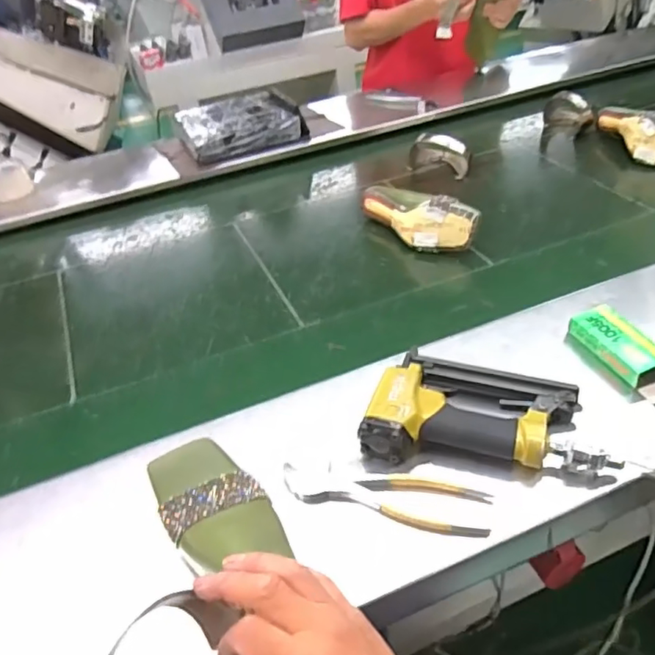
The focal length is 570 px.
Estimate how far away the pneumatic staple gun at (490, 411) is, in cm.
57.9
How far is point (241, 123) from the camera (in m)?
1.234
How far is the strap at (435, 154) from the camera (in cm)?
113.7
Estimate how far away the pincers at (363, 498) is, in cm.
53.2
